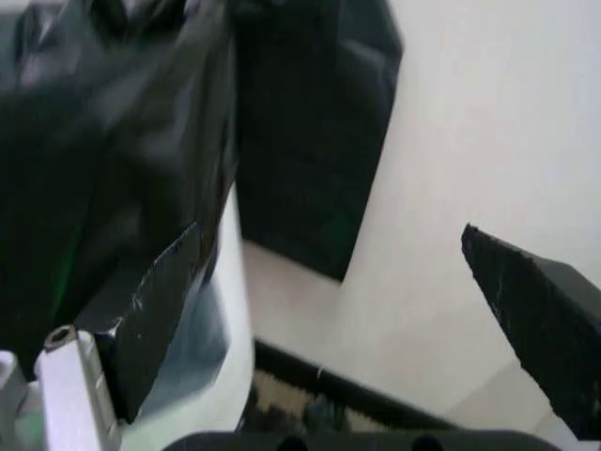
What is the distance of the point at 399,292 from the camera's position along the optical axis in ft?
1.54

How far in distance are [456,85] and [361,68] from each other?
119mm

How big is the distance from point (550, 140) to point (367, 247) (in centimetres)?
24.6

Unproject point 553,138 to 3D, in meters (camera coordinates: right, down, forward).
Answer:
(0.315, -0.082, 0.368)

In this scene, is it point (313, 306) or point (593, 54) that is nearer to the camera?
point (593, 54)

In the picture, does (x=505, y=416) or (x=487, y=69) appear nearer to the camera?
(x=487, y=69)

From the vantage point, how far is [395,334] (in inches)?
19.48

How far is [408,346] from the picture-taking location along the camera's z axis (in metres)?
0.50

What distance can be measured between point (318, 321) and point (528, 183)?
1.097 feet

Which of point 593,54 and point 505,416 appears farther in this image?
point 505,416

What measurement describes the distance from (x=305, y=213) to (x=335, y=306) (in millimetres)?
147

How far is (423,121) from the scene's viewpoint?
0.39m

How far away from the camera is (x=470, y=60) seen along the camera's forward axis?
0.36 metres

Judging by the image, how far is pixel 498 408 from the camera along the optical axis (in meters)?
0.50

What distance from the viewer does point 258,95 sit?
39.0cm

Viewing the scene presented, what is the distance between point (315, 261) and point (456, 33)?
0.28 m

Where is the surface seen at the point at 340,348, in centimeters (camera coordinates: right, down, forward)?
(7.6, 15.6, 52.8)

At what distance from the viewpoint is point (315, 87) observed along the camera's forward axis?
377mm

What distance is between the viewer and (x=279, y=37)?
366 mm

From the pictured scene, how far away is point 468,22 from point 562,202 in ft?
0.71

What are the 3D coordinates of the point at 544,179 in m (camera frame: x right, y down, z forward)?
(0.316, -0.046, 0.384)
